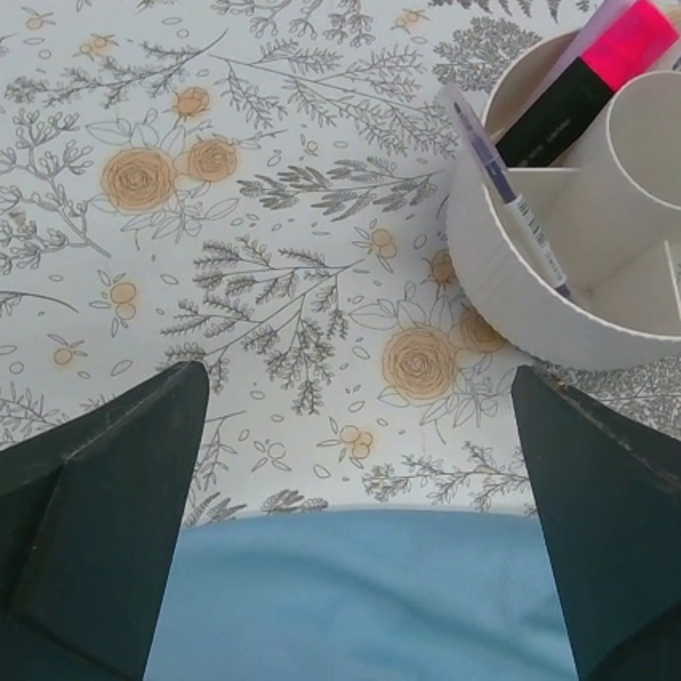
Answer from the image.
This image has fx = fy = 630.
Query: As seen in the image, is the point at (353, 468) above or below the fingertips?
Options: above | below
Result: below
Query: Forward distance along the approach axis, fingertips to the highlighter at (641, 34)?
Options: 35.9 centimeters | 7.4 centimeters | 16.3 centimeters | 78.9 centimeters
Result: 16.3 centimeters
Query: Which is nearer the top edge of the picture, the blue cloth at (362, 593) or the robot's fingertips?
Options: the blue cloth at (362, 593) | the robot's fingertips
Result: the robot's fingertips
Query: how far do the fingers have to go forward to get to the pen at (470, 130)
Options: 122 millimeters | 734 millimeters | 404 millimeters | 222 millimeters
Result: 122 millimeters
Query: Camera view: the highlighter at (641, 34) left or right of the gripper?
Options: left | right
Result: right
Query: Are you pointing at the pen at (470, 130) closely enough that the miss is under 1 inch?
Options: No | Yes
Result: No
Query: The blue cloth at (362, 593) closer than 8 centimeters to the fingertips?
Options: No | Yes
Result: No
